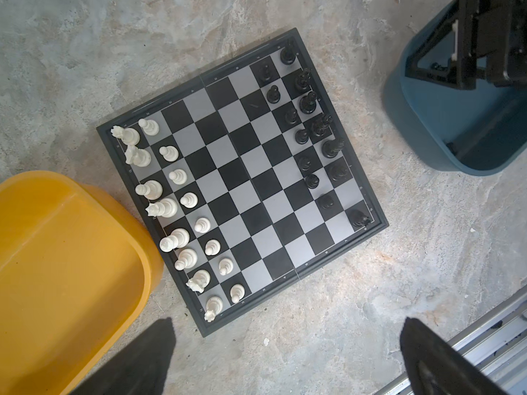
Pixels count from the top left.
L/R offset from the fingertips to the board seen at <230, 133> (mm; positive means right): -61
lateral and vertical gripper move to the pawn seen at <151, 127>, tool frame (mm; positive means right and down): -143, -29
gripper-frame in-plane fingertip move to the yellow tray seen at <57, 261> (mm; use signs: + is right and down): -262, 103
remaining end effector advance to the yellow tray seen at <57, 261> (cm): 16
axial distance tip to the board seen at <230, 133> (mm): 217
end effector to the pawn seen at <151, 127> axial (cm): 20
